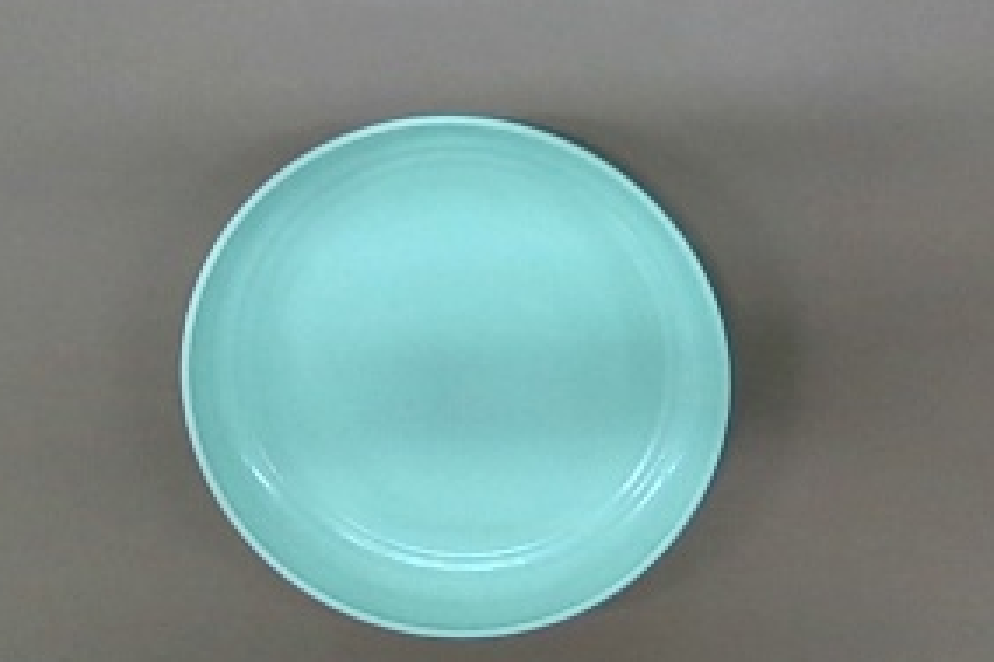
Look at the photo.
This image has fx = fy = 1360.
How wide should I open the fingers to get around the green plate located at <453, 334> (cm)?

19.9 cm

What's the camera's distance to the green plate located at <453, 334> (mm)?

510 mm

